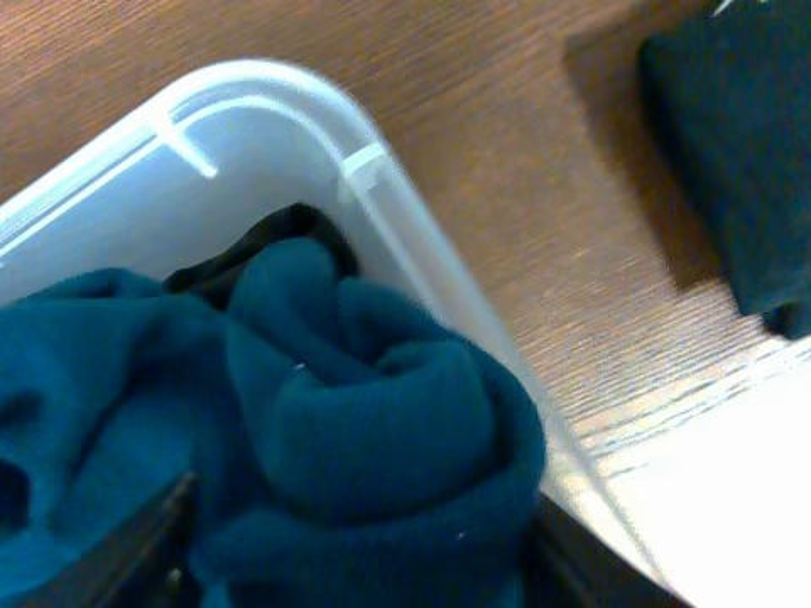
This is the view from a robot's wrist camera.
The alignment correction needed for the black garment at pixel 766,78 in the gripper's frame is 149 millimetres right and 60 millimetres up.
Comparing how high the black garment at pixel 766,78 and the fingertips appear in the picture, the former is higher.
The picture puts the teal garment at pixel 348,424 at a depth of 74 millimetres.
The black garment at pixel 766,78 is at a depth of 196 millimetres.
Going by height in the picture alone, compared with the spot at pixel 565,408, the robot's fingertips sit lower.
